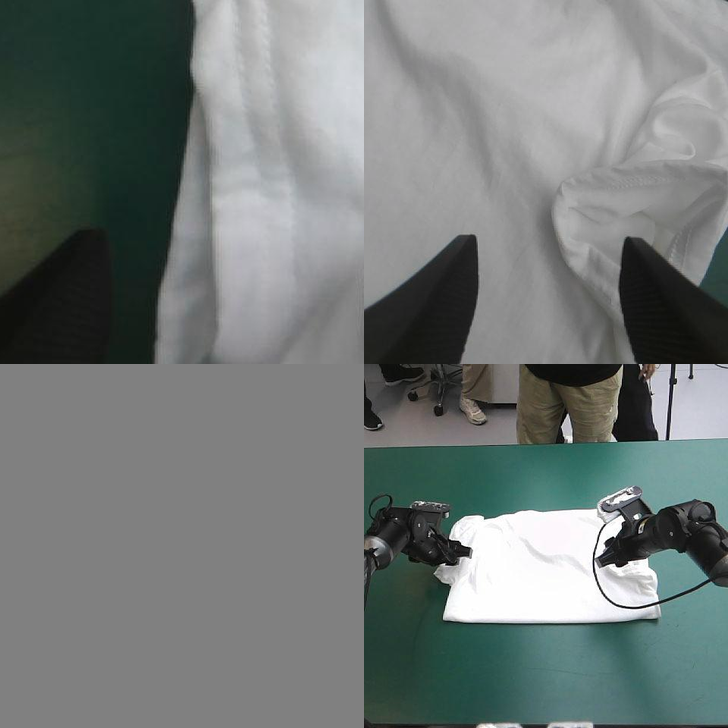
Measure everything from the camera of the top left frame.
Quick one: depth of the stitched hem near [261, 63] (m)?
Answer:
0.118 meters.
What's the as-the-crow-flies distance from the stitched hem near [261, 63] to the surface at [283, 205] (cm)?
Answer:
3.3 centimeters.
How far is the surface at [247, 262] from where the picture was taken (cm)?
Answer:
13.2 centimeters.
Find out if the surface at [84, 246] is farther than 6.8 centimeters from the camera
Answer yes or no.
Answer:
Yes.
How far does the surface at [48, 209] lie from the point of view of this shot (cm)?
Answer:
15.2 centimeters.
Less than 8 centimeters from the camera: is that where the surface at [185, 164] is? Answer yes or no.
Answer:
No.
